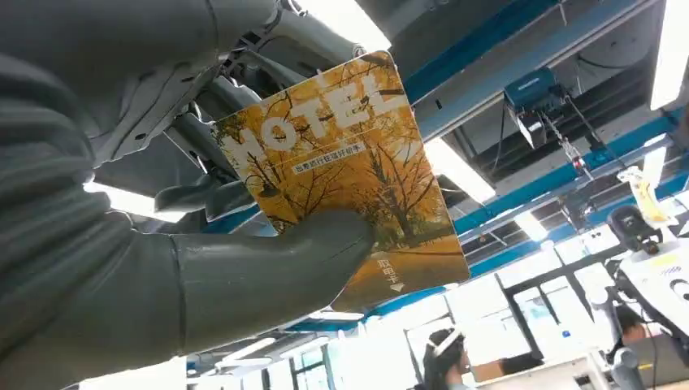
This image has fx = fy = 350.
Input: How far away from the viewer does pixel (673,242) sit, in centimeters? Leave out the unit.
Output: 154
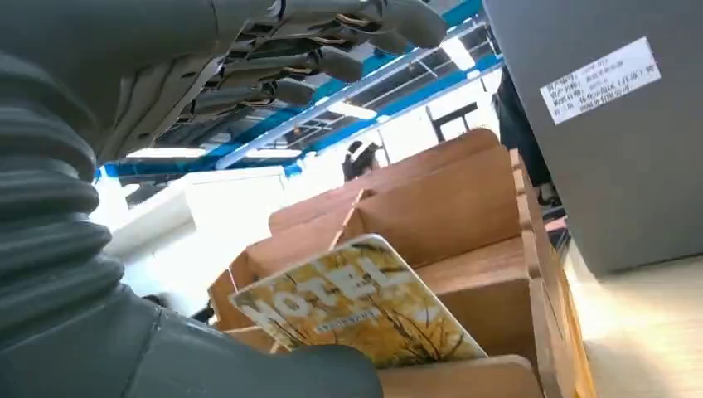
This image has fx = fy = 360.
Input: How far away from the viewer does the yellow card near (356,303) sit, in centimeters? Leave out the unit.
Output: 9
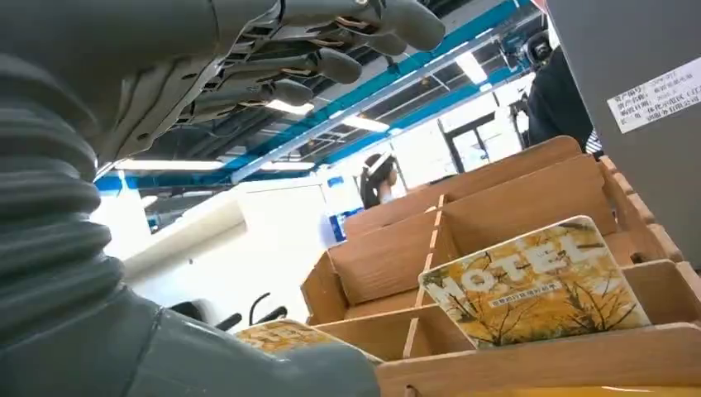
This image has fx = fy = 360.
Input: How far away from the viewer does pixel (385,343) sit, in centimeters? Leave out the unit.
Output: 17
